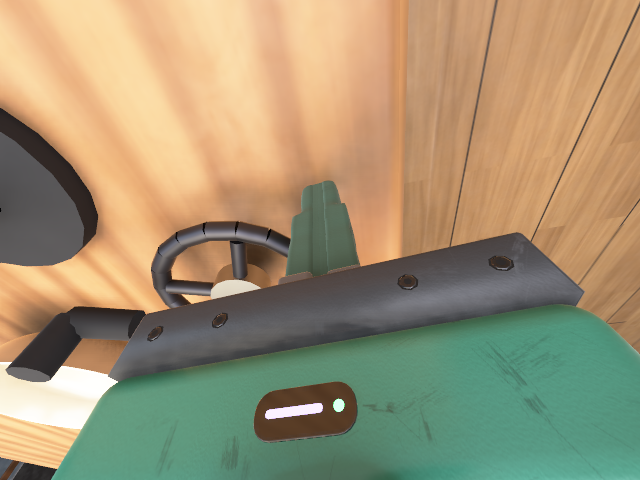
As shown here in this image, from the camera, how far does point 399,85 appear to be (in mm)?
131

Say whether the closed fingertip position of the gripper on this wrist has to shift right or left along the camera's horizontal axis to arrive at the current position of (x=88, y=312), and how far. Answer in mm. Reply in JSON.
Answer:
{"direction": "left", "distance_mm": 135}

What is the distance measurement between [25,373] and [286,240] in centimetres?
14.4

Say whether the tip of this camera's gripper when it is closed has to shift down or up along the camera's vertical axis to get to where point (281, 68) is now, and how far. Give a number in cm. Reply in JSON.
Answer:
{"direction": "up", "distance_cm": 6.0}

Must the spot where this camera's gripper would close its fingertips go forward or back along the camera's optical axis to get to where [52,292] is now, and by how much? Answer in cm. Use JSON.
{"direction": "forward", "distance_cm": 7.6}

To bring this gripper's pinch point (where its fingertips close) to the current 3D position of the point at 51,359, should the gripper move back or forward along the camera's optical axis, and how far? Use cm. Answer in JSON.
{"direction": "back", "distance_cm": 2.5}

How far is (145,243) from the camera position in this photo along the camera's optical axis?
0.631ft

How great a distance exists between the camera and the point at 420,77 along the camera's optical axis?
761 millimetres

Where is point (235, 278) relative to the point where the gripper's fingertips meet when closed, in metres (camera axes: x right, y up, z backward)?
(-0.058, -0.052, -0.013)

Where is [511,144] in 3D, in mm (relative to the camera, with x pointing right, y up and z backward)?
(702, 350, -899)

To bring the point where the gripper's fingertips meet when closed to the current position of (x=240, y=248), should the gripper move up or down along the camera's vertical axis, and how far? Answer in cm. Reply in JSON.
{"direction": "down", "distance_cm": 3.1}

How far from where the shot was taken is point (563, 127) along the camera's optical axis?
86.6 centimetres

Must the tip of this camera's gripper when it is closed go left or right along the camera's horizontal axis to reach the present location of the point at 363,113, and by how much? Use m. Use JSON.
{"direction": "right", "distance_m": 0.023}

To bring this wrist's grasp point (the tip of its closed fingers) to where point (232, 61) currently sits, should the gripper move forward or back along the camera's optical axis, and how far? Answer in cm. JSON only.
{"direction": "back", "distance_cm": 2.9}

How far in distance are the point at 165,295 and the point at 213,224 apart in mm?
76

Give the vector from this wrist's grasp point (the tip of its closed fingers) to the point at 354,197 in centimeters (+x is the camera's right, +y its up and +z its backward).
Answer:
(2.3, 0.3, -2.0)

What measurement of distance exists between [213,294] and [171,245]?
4.5cm

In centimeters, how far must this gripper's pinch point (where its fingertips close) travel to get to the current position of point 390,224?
6.5

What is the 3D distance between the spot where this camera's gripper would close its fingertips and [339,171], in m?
0.023

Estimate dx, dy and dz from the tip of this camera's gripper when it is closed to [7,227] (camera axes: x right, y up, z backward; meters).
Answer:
(-0.209, -0.018, -0.013)
